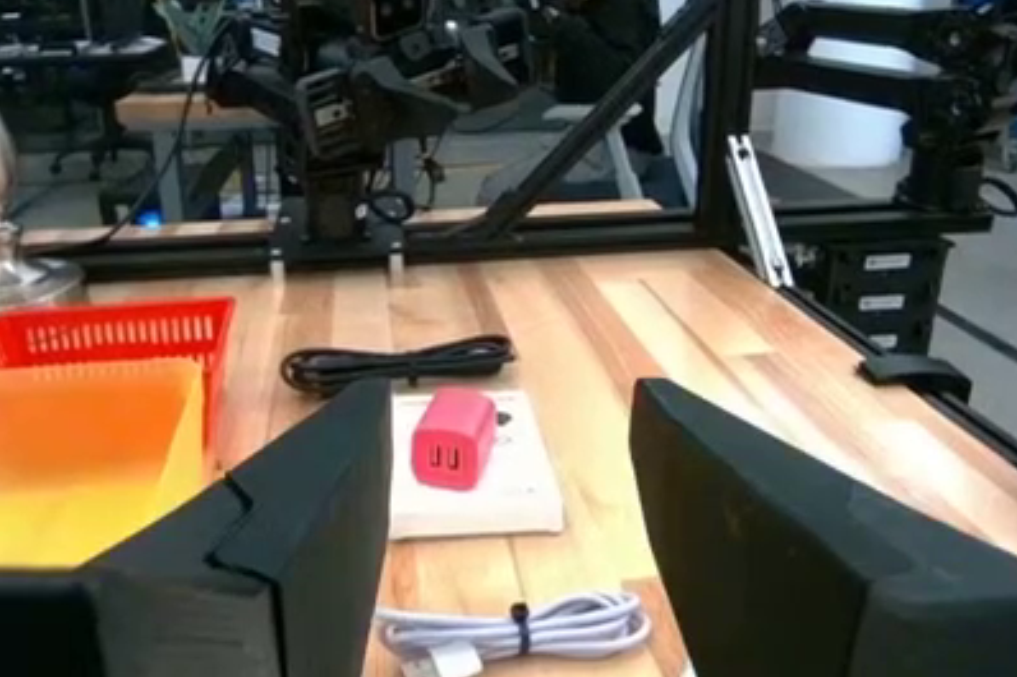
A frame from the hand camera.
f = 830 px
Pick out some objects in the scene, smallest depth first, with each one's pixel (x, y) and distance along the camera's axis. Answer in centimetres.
1. red usb charger: [453, 440]; 38.7 cm
2. white notebook: [517, 491]; 39.6 cm
3. black coiled cable: [325, 371]; 52.6 cm

